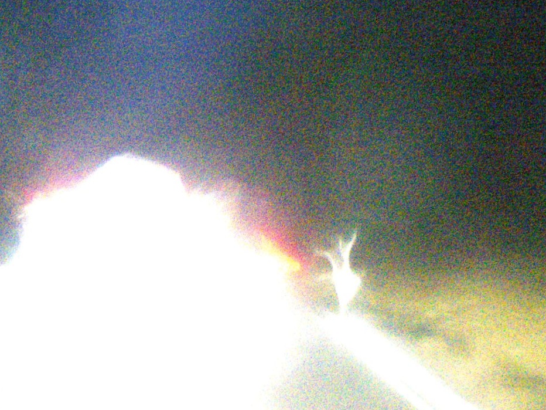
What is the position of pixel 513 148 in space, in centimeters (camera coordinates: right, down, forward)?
(579, -128, 2295)

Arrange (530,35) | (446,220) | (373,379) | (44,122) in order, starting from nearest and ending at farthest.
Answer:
(373,379)
(446,220)
(530,35)
(44,122)

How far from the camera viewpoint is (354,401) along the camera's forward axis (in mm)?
9485

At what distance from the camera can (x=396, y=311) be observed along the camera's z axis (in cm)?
2006

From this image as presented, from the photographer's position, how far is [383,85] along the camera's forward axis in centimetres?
4845

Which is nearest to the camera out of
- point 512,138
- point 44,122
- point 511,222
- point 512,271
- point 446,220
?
point 512,271

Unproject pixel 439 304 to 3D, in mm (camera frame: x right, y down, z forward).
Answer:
(3102, 1775, 17645)

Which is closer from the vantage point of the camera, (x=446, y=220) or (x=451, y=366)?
(x=451, y=366)

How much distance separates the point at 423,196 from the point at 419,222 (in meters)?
1.05

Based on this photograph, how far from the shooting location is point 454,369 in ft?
33.0

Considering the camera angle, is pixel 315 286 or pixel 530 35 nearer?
pixel 315 286

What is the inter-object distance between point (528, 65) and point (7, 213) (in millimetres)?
23201

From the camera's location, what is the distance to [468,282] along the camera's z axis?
19.0 meters

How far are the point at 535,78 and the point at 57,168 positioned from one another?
22027 mm

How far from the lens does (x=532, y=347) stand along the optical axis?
1183 cm

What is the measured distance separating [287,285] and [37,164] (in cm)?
2126

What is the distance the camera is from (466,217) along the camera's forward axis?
25.9 metres

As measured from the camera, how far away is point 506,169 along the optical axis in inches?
892

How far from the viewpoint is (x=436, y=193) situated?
103 feet

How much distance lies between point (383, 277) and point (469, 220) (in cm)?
385

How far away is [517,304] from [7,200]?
1268 inches

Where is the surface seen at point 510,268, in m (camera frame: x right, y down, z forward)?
(4.49, 1.15, 17.92)

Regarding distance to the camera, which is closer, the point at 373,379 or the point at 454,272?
the point at 373,379
